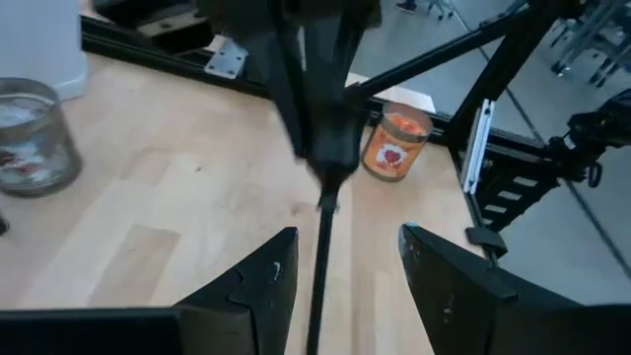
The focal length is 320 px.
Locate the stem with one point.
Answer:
(322, 266)

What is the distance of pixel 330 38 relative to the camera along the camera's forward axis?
129mm

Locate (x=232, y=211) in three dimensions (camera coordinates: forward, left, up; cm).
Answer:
(36.9, 9.9, -3.6)

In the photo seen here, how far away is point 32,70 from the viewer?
36.7 cm

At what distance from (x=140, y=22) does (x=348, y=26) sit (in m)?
0.103

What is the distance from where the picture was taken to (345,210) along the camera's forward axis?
41.7 centimetres

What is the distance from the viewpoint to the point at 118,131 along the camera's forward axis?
40.7 centimetres

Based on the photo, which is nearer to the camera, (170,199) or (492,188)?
(170,199)

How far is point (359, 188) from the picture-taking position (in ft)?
1.477

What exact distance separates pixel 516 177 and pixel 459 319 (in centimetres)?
66.3

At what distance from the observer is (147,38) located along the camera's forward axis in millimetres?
174

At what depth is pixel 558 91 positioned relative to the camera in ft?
10.953

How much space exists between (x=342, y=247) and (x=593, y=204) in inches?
105.65

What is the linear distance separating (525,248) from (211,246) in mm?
1921

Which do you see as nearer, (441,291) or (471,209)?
(441,291)

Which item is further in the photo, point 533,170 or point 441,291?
point 533,170

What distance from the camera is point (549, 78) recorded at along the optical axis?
3573mm

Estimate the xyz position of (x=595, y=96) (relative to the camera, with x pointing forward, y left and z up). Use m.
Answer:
(3.528, -3.096, 0.945)
